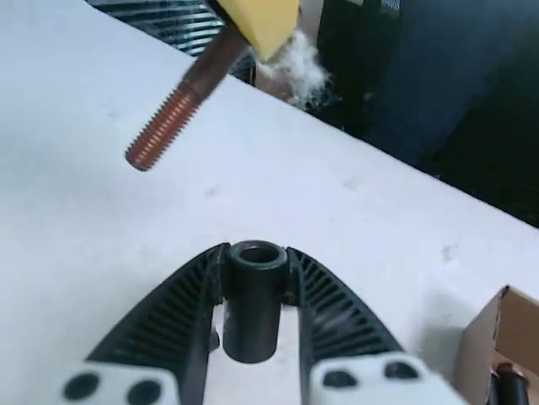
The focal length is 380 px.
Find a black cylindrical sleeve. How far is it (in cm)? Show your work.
Position in the image: (253, 313)
Edges: (250, 362), (260, 242)
Apparent size = √((260 - 250)² + (362 - 242)²) = 120 px
Physical size ≈ 4.3 cm
Depth = focal length · physical size / apparent size = 380 · 4.3 / 120 = 13.6 cm
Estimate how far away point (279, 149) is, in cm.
42.7
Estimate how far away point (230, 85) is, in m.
0.53
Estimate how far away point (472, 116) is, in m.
0.47
